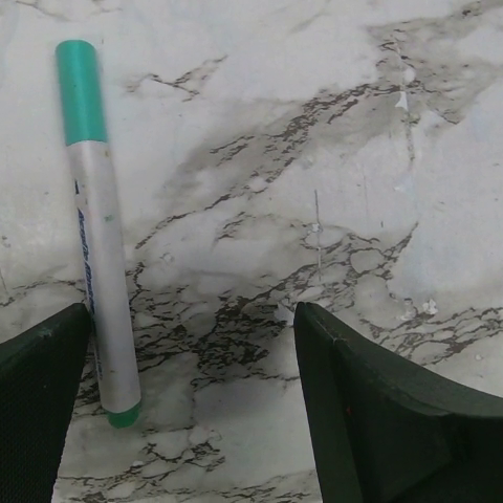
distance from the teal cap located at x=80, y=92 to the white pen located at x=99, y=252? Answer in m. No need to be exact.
Looks like 0.05 m.
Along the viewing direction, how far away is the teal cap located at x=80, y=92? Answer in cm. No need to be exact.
Roughly 14 cm from the viewpoint.
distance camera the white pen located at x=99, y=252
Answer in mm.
It's roughly 146 mm from the lens.
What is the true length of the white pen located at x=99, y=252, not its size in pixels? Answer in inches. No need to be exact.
About 5 in, I think.
